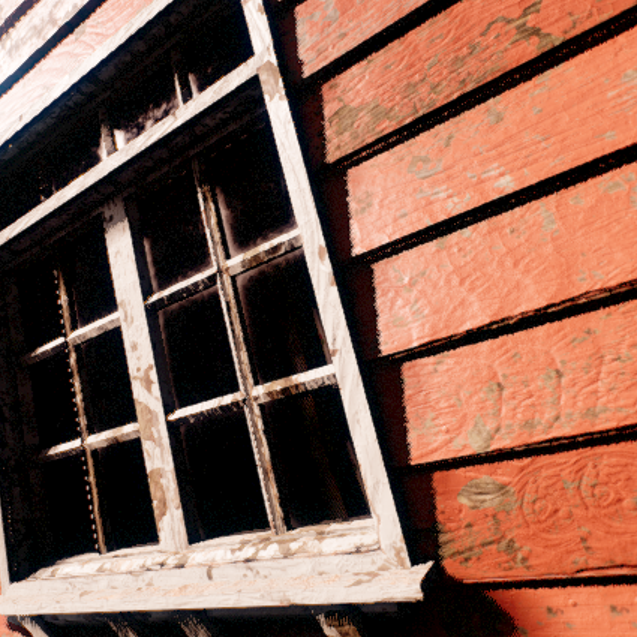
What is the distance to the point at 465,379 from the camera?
89cm

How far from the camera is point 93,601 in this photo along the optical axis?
1282 millimetres

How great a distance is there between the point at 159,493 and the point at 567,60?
1387 mm

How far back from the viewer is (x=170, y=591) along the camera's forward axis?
46.3 inches

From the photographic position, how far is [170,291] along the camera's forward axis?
4.46 feet

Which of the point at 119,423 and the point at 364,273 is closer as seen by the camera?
the point at 364,273

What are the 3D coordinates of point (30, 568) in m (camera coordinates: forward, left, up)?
(1.63, 0.91, -0.79)

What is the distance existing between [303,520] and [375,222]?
4.30 metres

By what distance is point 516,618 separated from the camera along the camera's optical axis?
0.85 metres

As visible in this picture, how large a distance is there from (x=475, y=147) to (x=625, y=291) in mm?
365

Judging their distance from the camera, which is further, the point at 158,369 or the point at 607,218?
the point at 158,369

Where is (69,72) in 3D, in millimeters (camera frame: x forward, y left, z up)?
(1522, 779, 780)

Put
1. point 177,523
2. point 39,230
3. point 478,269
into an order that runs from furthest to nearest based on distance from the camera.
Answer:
1. point 39,230
2. point 177,523
3. point 478,269

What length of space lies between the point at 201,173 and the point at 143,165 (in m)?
0.18

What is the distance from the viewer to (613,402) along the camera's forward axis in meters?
0.75

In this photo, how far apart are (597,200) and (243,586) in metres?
1.03

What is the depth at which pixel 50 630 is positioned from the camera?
148 centimetres

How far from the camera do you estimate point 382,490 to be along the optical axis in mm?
928

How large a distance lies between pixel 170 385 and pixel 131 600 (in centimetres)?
52

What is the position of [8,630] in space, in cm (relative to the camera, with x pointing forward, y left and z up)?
(167, 100, -100)

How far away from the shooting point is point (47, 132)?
163 cm

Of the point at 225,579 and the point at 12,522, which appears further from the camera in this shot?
the point at 12,522

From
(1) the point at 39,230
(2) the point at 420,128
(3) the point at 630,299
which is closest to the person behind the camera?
(3) the point at 630,299
